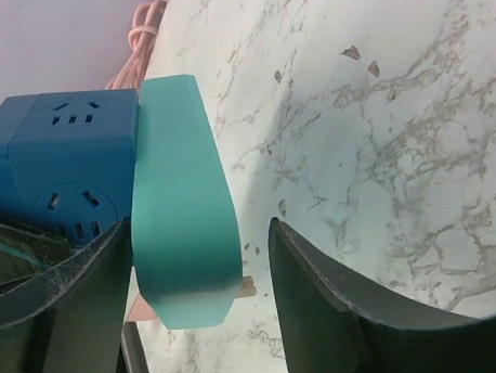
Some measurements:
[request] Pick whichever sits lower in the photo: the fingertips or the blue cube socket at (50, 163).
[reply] The fingertips.
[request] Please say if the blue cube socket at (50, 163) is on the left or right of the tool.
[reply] Left.
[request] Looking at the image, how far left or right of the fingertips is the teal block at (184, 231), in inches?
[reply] Left by 0.2 inches.
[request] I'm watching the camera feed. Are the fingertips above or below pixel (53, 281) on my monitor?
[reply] Above.
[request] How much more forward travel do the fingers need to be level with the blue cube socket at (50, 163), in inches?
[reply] ~0.6 inches.
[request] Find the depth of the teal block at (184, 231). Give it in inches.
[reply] ~5.0 inches.
